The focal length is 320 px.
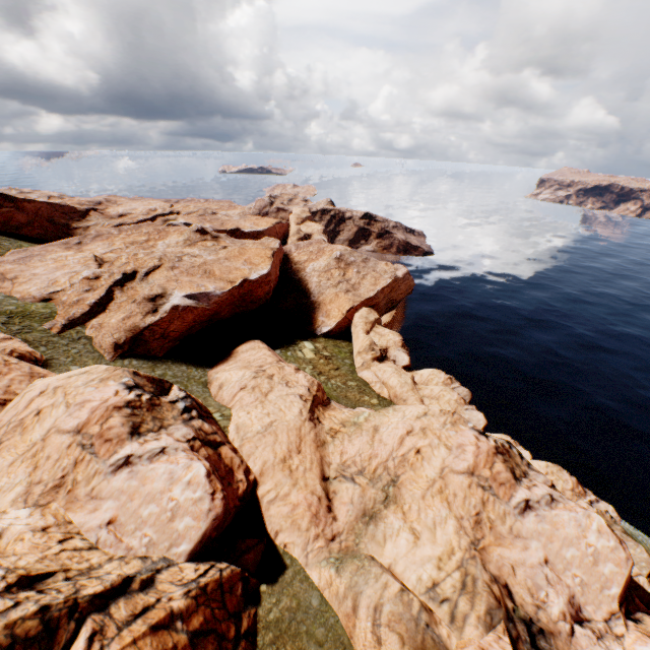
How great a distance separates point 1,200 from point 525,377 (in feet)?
294

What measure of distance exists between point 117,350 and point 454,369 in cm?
4240

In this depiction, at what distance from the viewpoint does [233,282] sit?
4328 cm

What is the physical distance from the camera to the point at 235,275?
44469 mm

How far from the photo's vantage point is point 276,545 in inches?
786

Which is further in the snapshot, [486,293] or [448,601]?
[486,293]

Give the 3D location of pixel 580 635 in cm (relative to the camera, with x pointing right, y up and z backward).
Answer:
(1380, -1677, -1756)

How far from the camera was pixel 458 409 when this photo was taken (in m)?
36.3

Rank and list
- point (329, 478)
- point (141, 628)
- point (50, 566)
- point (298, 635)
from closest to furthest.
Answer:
point (141, 628) → point (50, 566) → point (298, 635) → point (329, 478)

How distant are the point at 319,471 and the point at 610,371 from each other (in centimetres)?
4945

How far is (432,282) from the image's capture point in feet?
243

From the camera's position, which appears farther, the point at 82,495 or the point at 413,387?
the point at 413,387

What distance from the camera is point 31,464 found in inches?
735

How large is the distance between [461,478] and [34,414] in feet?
93.5

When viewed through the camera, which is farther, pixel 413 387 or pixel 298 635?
pixel 413 387

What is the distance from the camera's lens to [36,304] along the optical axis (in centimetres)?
3688

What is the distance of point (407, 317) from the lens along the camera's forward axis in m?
59.6

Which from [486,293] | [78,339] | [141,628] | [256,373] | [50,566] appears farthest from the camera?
[486,293]

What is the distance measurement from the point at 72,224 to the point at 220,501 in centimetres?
7138

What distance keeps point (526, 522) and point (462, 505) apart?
3.97 meters

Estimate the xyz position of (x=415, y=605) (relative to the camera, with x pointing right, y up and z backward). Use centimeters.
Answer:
(454, -1404, -1625)

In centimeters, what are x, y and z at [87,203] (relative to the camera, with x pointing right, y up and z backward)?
(-5354, 2740, -7338)

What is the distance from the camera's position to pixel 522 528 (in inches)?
821
